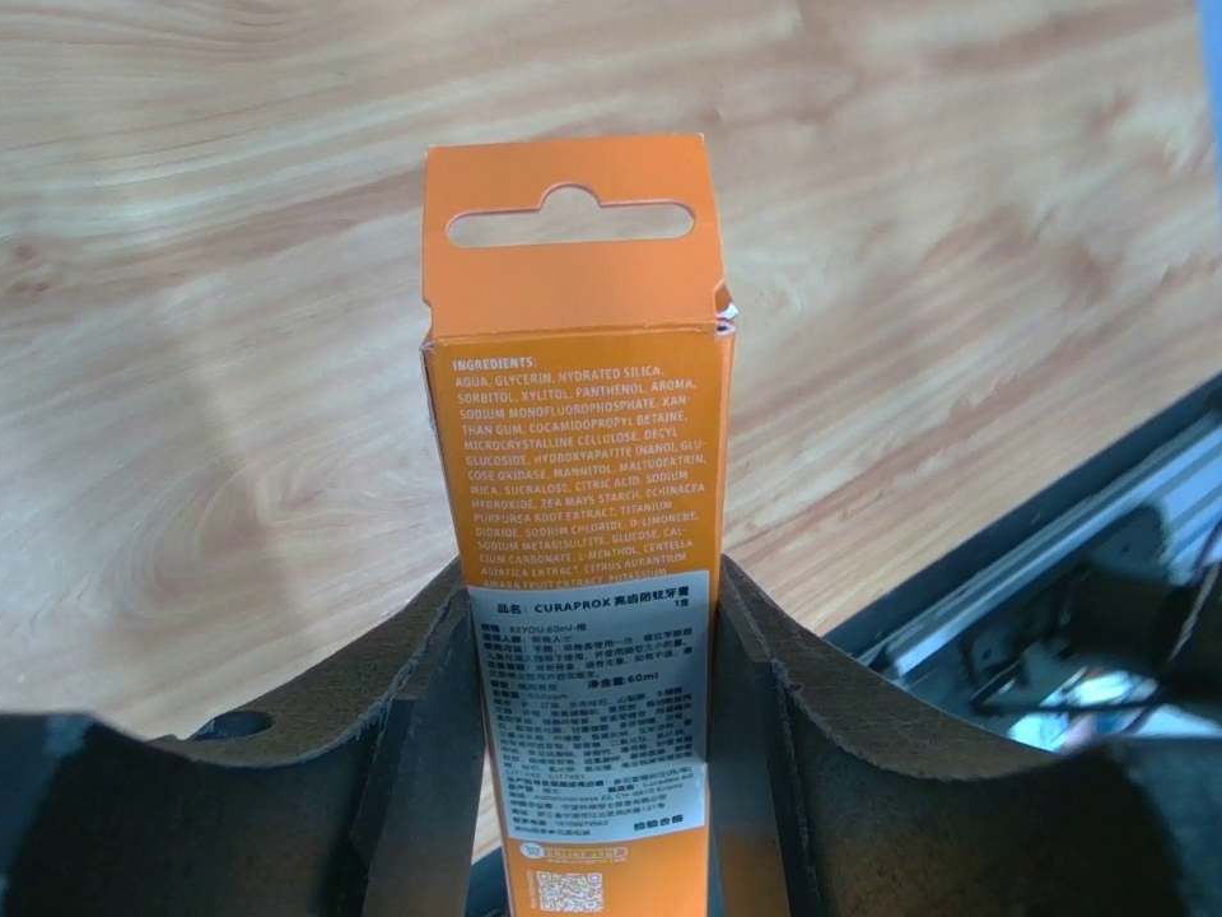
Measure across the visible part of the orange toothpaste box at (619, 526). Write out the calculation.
Actual size ≈ 3.5 cm
Edges: (456, 526), (721, 526)
Apparent size = 721 − 456 = 265 px
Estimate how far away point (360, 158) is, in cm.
30.5
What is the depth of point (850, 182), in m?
0.415
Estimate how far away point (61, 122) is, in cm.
26.1
